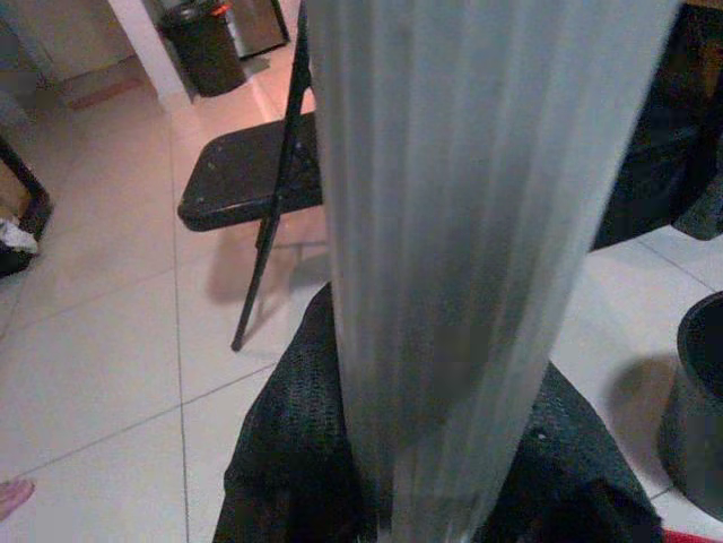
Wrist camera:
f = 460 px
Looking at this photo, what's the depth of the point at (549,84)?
Roughly 0.044m
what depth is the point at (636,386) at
Roughly 0.802m
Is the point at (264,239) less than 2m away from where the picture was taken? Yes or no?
Yes
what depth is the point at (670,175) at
Roughly 0.943m
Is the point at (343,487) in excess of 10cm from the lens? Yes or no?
No
